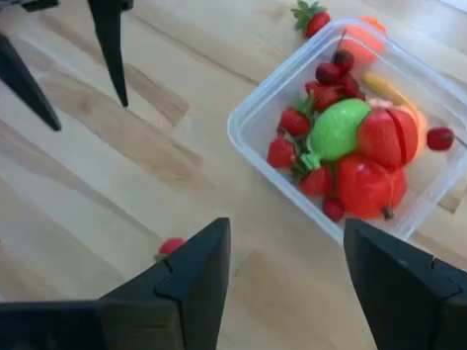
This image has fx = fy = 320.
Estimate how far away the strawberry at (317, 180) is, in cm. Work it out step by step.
Actual size ≈ 2.7 cm
Edges: (302, 180), (332, 180)
Size in the image = 332 - 302 = 30 px
Distance from the camera = focal length * actual size / size in the image = 320 * 2.7 / 30 = 28.8 cm
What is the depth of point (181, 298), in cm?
5.7
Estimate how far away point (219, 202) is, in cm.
31.7
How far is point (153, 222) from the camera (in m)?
0.312
